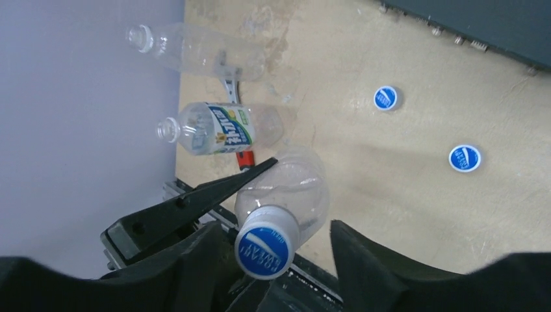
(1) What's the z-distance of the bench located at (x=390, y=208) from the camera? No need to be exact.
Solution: roughly 37 centimetres
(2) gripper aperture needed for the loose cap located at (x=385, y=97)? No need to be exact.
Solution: roughly 3 centimetres
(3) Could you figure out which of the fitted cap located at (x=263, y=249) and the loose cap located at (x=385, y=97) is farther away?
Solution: the loose cap
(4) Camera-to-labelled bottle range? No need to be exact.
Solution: roughly 37 centimetres
